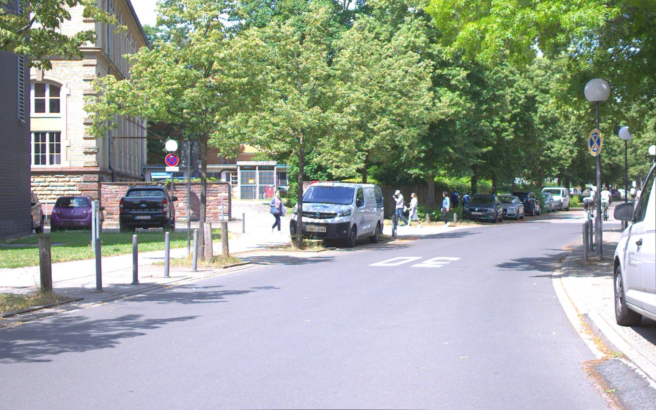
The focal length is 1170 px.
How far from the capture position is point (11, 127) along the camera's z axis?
3538 centimetres

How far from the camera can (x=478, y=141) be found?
2286 inches

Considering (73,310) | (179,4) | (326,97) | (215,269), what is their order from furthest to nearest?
(326,97) > (179,4) > (215,269) > (73,310)

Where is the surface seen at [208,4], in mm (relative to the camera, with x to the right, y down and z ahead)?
(-2420, -4040, 24228)

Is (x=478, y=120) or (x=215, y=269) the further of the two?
(x=478, y=120)

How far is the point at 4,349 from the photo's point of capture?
36.9 feet

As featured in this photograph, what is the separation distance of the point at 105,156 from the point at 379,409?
159 feet

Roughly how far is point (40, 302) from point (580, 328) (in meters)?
6.86

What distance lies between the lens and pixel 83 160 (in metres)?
55.0

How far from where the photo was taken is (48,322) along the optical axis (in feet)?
44.9

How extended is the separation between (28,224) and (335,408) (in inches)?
1256

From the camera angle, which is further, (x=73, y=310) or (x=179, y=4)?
(x=179, y=4)

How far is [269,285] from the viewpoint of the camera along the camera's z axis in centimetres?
1926

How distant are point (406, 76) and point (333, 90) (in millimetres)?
8275

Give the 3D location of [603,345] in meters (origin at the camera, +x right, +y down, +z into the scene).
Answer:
(2.69, 1.39, 11.33)

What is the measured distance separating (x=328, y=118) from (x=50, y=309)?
1713 cm

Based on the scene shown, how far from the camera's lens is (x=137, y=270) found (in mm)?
22592

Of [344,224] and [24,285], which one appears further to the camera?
[344,224]

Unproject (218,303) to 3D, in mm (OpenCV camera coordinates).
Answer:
(-1471, 1396, 15985)

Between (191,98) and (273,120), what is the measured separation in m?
7.55

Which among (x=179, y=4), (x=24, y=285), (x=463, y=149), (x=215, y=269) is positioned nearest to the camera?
(x=24, y=285)

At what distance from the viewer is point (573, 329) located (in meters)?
12.7

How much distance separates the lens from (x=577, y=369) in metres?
9.83
